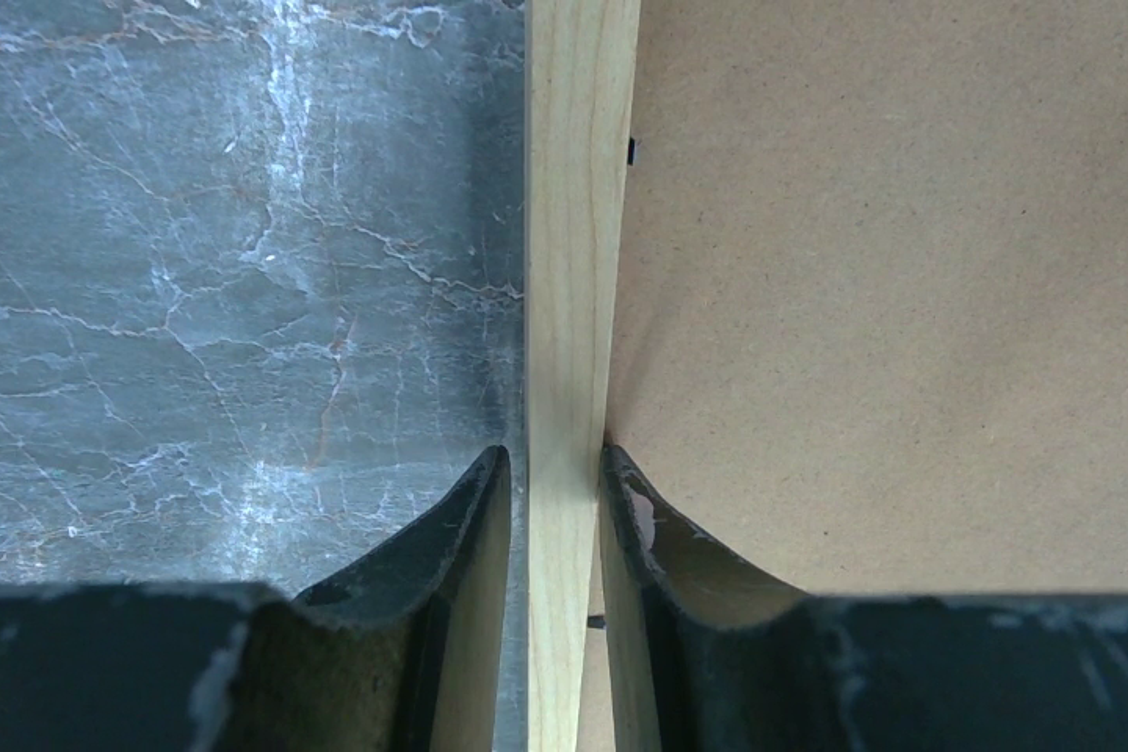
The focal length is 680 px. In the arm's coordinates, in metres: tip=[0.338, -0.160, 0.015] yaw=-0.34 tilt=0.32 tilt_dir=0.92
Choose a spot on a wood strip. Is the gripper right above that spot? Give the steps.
Wood strip: at (561, 509)
Where the gripper would land: (552, 462)
Offset right in the picture ≈ 0.001 m
Offset up in the picture ≈ -0.012 m
Picture right, in the arm's axes = (cos(yaw), sin(yaw)) = (cos(-0.34), sin(-0.34)) = (0.943, -0.333)
Picture up, in the arm's axes = (-sin(yaw), cos(yaw)) = (0.333, 0.943)
Move = offset right · picture right + offset up · picture up = 0.001 · (0.943, -0.333) + (-0.012) · (0.333, 0.943) = (-0.003, -0.012) m
Target = tip + move = (0.338, -0.160) + (-0.003, -0.012) = (0.335, -0.172) m
Length of the move = √((-0.003)² + (-0.012)²) = 0.012 m
Lined up (within 0.02 m)? 0.012 < 0.02, so yes
